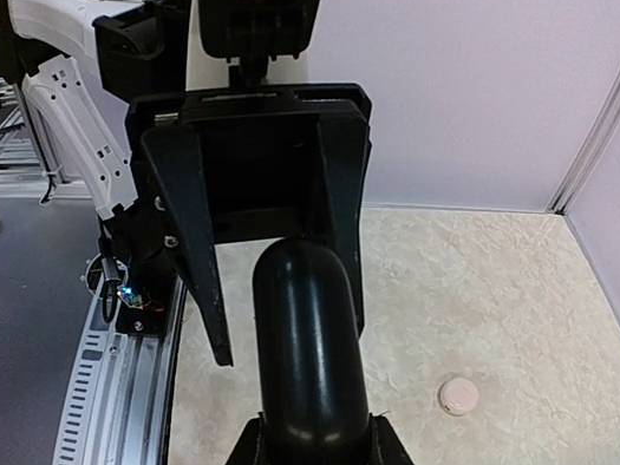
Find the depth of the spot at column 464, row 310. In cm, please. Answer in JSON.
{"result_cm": 54.9}
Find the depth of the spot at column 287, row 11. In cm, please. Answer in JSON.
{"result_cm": 10.6}
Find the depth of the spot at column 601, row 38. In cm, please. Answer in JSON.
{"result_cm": 49.6}
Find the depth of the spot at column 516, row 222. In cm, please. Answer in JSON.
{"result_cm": 69.2}
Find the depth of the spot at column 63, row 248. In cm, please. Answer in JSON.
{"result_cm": 56.0}
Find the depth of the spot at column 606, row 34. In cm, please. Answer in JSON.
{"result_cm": 48.9}
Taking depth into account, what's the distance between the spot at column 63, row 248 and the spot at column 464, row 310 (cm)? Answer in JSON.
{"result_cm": 62.3}
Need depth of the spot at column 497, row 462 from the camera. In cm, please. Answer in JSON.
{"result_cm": 39.7}
